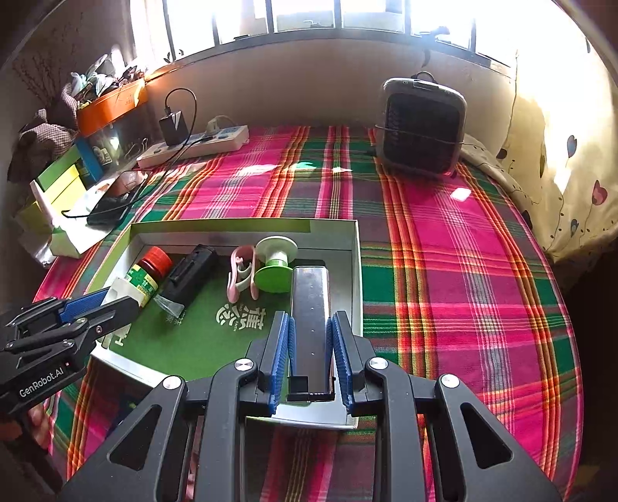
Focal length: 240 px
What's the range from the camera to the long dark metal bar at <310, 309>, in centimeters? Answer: 12.1
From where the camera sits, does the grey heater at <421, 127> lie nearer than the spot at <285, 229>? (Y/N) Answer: N
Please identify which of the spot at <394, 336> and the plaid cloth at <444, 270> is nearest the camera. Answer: spot at <394, 336>
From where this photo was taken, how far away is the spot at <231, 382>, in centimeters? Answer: 6.7
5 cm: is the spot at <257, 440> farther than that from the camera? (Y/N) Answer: Y
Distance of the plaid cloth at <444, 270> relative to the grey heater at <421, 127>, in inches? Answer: 7.1
